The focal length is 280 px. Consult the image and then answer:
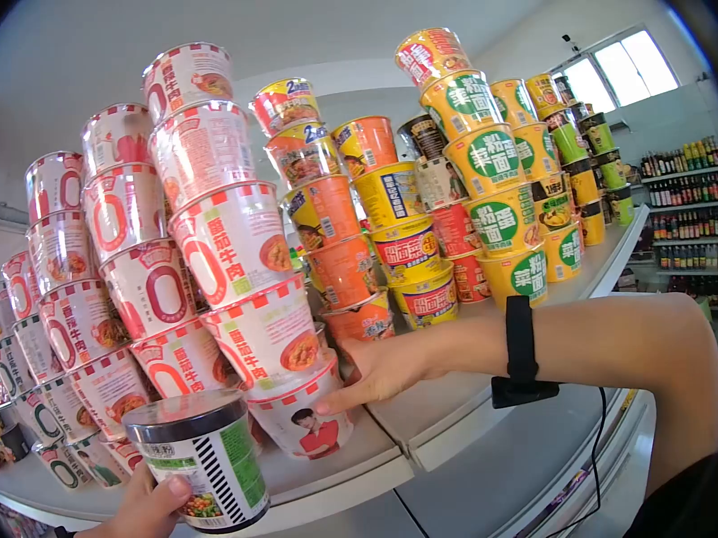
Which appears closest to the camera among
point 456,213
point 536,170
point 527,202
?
point 527,202

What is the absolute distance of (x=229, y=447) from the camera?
0.154 m

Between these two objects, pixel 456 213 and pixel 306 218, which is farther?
pixel 456 213

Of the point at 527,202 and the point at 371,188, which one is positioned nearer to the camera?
the point at 527,202

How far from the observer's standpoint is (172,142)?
0.214m

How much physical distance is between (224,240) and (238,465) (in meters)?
0.196

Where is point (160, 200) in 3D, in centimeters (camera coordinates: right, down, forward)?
(-26.1, -9.3, 28.9)

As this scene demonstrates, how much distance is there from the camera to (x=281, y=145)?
44.4cm

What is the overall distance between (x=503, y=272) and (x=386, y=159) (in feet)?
0.984

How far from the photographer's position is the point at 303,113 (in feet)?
1.464

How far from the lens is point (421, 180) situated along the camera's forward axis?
23.23 inches

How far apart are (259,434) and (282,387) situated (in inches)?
4.82

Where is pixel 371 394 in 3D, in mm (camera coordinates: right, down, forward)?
(14, 122, 251)

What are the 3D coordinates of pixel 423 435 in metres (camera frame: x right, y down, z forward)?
(0.067, 0.165, 0.233)

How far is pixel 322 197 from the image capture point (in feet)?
1.484

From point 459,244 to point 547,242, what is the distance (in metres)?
0.202

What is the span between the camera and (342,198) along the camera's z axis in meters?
0.476

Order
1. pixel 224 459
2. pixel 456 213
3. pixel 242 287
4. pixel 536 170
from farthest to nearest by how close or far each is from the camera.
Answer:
pixel 456 213 > pixel 536 170 > pixel 242 287 > pixel 224 459

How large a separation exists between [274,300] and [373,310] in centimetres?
24.0

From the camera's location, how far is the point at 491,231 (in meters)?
0.437

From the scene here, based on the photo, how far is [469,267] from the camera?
56.7 cm

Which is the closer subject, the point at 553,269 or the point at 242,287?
the point at 242,287

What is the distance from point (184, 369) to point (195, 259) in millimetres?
136
